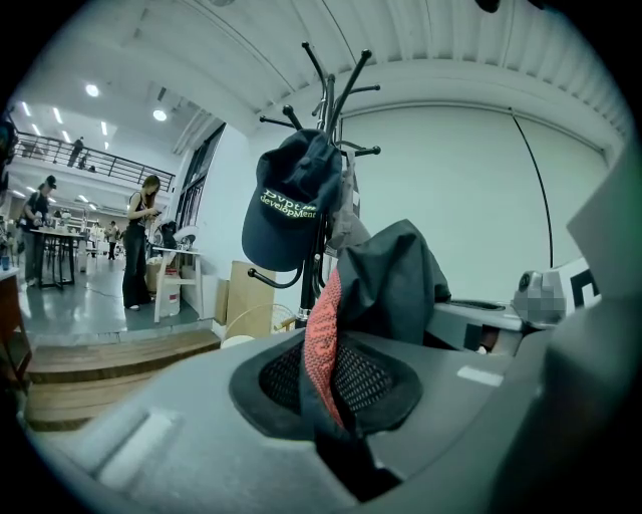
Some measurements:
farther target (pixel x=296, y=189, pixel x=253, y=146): pixel x=253, y=146
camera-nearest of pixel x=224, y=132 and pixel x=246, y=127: pixel x=246, y=127
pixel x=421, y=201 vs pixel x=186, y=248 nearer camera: pixel x=421, y=201
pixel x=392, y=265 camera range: 0.1 meters
